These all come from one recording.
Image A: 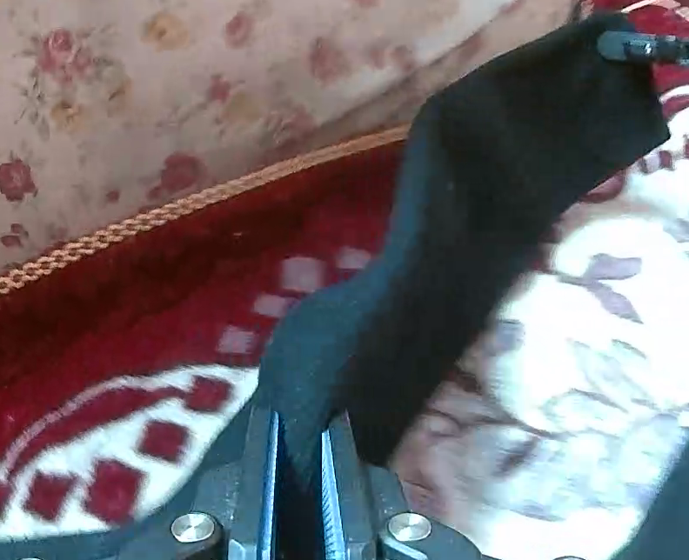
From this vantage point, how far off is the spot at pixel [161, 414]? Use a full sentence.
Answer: The range from the camera to the spot at pixel [161, 414] is 227mm.
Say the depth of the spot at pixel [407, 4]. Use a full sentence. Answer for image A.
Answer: The spot at pixel [407, 4] has a depth from the camera of 347mm.
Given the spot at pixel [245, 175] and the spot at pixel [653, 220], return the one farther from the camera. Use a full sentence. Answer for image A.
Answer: Between the spot at pixel [245, 175] and the spot at pixel [653, 220], the one lying at greater depth is the spot at pixel [653, 220].
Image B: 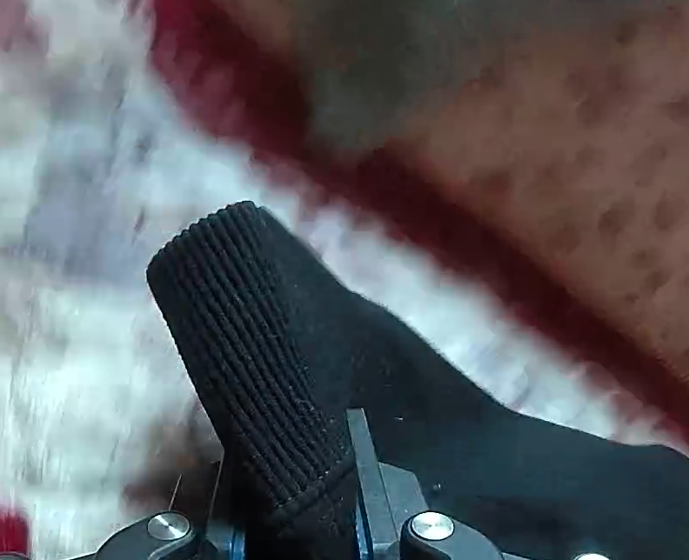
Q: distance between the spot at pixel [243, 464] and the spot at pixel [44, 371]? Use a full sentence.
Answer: As the crow flies, the spot at pixel [243, 464] to the spot at pixel [44, 371] is 111mm.
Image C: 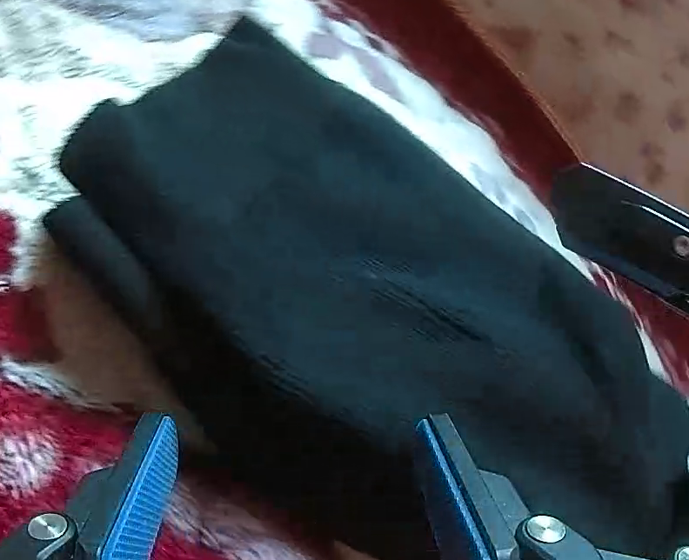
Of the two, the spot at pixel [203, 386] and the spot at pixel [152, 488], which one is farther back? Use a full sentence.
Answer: Of the spot at pixel [203, 386] and the spot at pixel [152, 488], the one with the larger depth is the spot at pixel [203, 386].
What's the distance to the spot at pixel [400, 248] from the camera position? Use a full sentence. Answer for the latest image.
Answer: The range from the camera to the spot at pixel [400, 248] is 163mm.
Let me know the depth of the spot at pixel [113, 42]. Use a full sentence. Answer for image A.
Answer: Measured from the camera, the spot at pixel [113, 42] is 235mm away.
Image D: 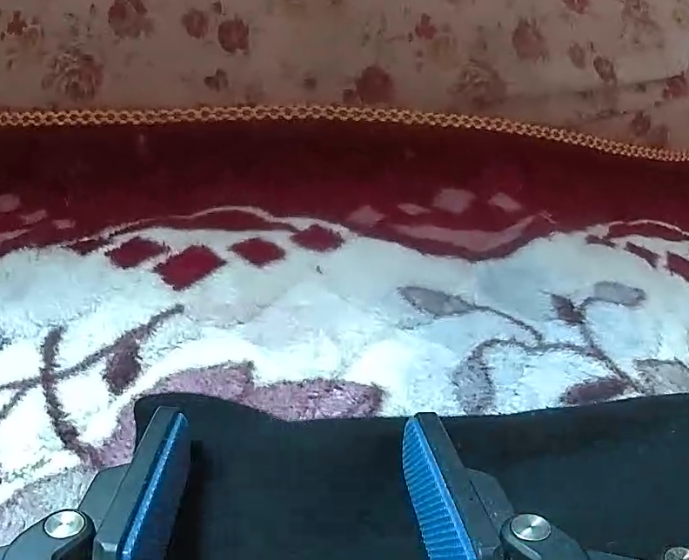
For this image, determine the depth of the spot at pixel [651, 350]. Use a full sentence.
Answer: The spot at pixel [651, 350] lies at roughly 201mm from the camera.
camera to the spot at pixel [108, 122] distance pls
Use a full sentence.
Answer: The distance from the camera to the spot at pixel [108, 122] is 294mm.
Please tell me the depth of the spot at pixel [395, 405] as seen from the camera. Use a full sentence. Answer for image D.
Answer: The image puts the spot at pixel [395, 405] at a depth of 180mm.
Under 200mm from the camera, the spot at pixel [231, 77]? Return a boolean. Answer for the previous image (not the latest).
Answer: true
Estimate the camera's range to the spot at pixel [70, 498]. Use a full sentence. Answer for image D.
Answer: Along the camera's viewing axis, the spot at pixel [70, 498] is 137mm out.
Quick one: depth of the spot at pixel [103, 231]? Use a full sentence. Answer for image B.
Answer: The camera depth at the spot at pixel [103, 231] is 245mm.
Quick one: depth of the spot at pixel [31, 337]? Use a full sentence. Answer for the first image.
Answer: The distance from the camera to the spot at pixel [31, 337] is 239mm.
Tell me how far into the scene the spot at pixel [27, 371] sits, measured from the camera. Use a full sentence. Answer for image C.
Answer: The distance between the lens and the spot at pixel [27, 371] is 113mm.
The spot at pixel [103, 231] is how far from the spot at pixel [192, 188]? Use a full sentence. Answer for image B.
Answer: The spot at pixel [192, 188] and the spot at pixel [103, 231] are 84mm apart.
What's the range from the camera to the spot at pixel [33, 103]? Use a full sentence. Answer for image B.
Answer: The range from the camera to the spot at pixel [33, 103] is 265mm.
